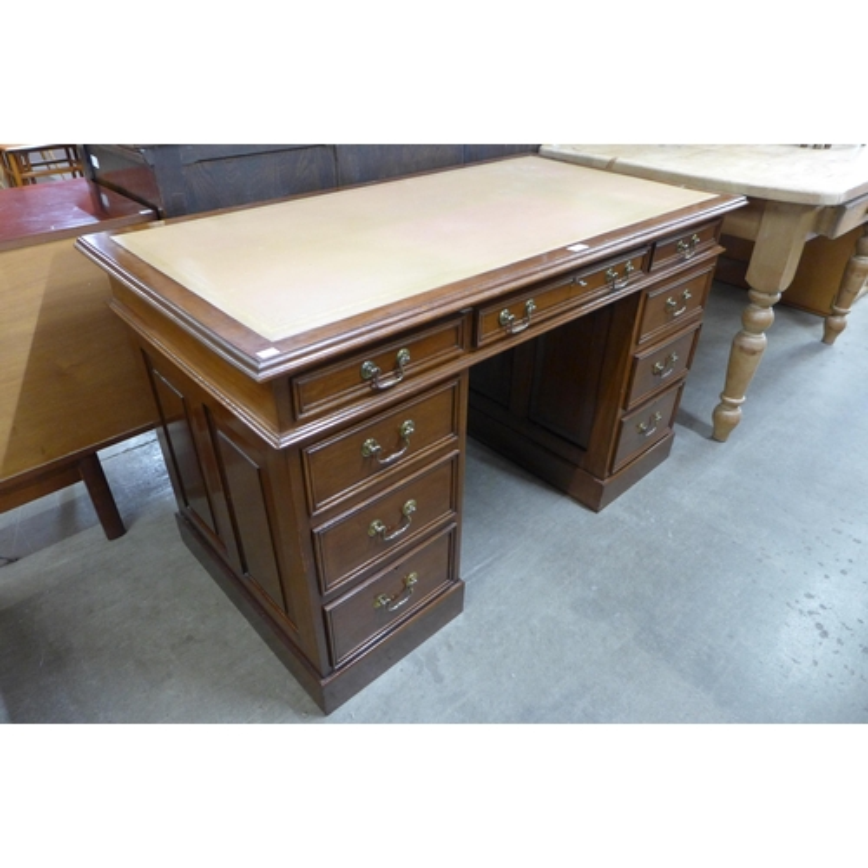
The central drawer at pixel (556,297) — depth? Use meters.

1.88 metres

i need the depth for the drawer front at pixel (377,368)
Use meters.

1.60 metres

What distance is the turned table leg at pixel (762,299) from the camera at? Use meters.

2.58 metres

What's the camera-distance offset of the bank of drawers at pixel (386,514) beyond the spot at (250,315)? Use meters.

0.28 metres

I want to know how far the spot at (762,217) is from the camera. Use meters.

2.43 metres

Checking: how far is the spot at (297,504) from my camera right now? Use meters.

1.63 metres

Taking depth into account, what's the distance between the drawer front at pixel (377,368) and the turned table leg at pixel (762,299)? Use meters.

1.48 metres

